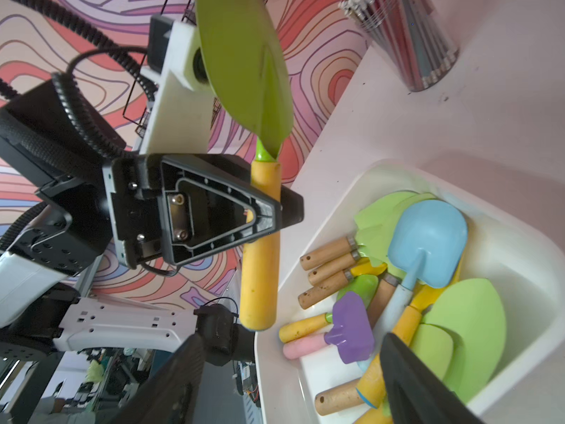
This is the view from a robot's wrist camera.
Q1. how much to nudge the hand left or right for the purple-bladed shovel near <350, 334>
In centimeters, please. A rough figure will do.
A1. 7 cm to the right.

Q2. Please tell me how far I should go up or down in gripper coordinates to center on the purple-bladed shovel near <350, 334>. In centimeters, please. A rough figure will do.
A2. 17 cm down.

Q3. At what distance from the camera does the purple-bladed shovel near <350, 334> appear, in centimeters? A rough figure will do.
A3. 29 cm.

